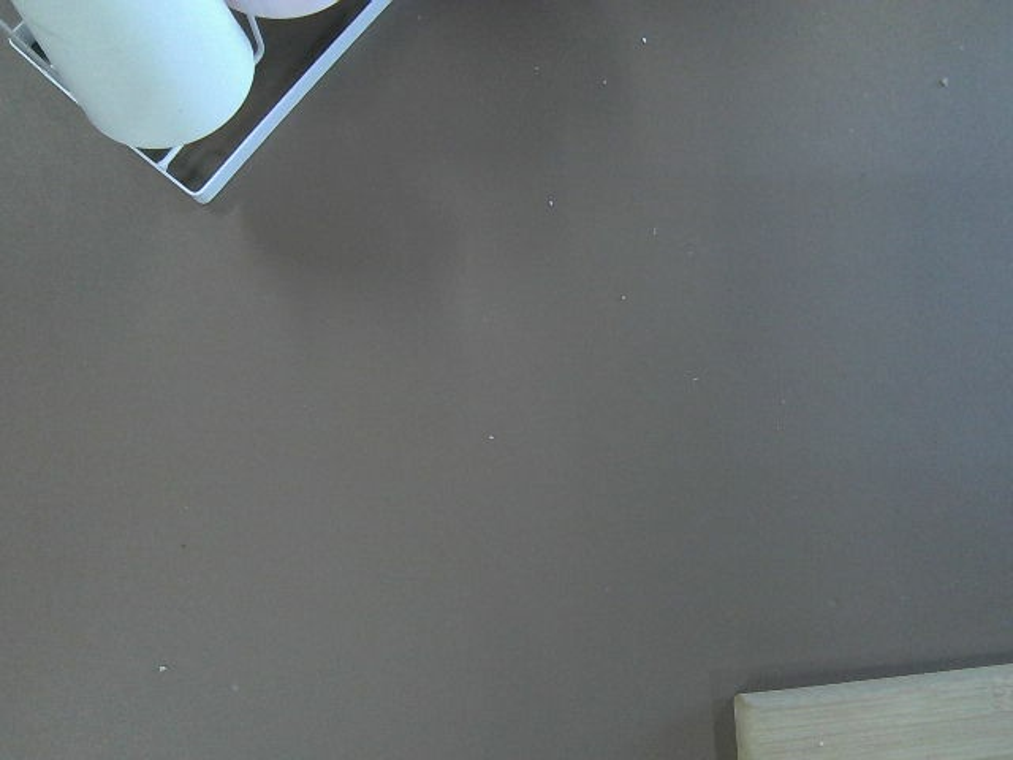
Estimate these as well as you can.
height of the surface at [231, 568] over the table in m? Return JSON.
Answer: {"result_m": 0.000}
